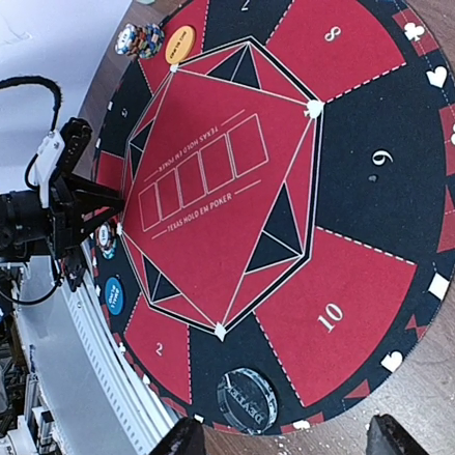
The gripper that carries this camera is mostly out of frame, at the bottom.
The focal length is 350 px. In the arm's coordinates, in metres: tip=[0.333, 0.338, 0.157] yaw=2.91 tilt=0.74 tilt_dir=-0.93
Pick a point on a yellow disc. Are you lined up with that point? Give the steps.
Yellow disc: pixel (181, 44)
Spot straight below the gripper: (412, 337)
Gap right in the picture ≈ -0.223 m
Gap up in the picture ≈ 0.294 m
Picture right, in the arm's axes = (cos(yaw), sin(yaw)) = (cos(2.91), sin(2.91)) = (-0.973, 0.230)
Picture up, in the arm's axes = (-sin(yaw), cos(yaw)) = (-0.230, -0.973)
Move = gap right · picture right + gap up · picture up = -0.223 · (-0.973, 0.230) + 0.294 · (-0.230, -0.973) = (0.149, -0.337) m
Target = tip + move = (0.333, 0.338) + (0.149, -0.337) = (0.482, 0.001) m
Distance to move = √(0.149² + (-0.337)²) = 0.368 m
Lined up (within 0.02 m)? 0.368 ≥ 0.02, so no
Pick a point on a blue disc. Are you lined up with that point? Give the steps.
Blue disc: pixel (114, 295)
Spot straight below the gripper: (412, 337)
Gap right in the picture ≈ -0.361 m
Gap up in the picture ≈ 0.008 m
Picture right, in the arm's axes = (cos(yaw), sin(yaw)) = (cos(2.91), sin(2.91)) = (-0.973, 0.230)
Picture up, in the arm's axes = (-sin(yaw), cos(yaw)) = (-0.230, -0.973)
Move = gap right · picture right + gap up · picture up = -0.361 · (-0.973, 0.230) + 0.008 · (-0.230, -0.973) = (0.349, -0.091) m
Target = tip + move = (0.333, 0.338) + (0.349, -0.091) = (0.682, 0.247) m
Distance to move = √(0.349² + (-0.091)²) = 0.361 m
Lined up (within 0.02 m)? 0.361 ≥ 0.02, so no
